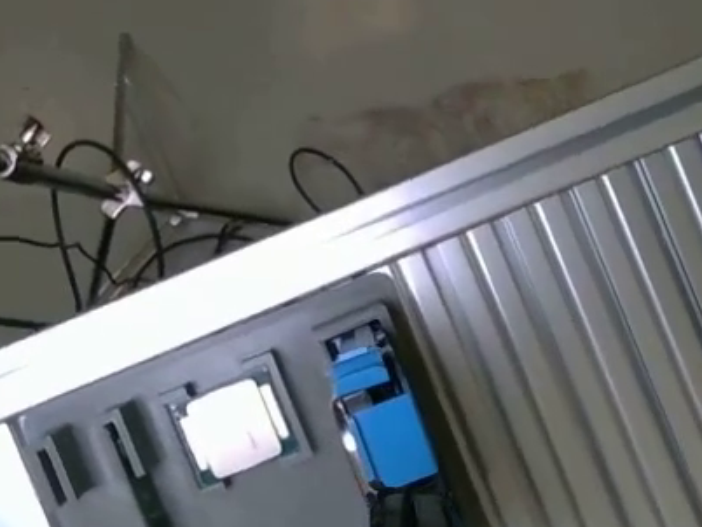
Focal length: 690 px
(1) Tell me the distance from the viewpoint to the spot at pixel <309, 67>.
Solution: That's 1204 millimeters.
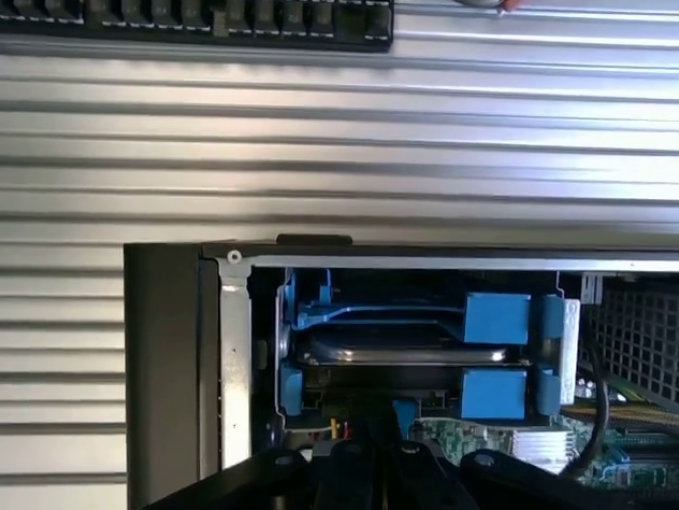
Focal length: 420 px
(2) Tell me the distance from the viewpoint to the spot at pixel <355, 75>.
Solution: That's 322 millimeters.
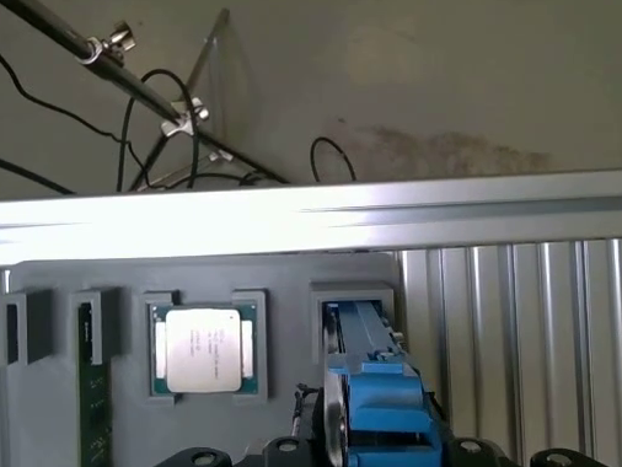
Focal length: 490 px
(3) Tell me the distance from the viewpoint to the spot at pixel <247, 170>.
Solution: That's 1059 millimeters.
